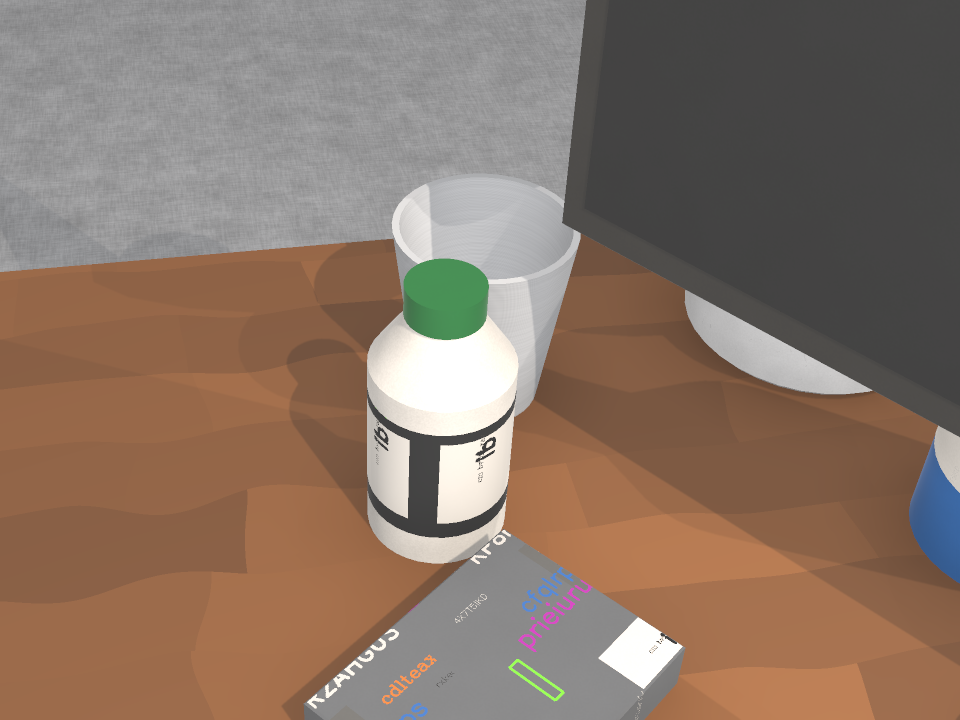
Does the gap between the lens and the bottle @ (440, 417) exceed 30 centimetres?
yep
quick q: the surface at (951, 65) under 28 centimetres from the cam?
nope
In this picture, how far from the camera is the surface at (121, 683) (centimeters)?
From where the picture was taken, the surface at (121, 683) is about 49.2 centimetres away.
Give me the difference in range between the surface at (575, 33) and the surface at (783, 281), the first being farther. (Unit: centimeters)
With the surface at (783, 281) set to zero depth, the surface at (575, 33) sits at 202.1 centimetres.
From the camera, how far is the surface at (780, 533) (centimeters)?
The picture puts the surface at (780, 533) at a depth of 56.2 centimetres.
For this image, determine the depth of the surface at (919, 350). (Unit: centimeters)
The distance between the lens and the surface at (919, 350) is 41.1 centimetres.
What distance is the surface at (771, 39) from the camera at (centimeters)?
The picture puts the surface at (771, 39) at a depth of 39.4 centimetres.
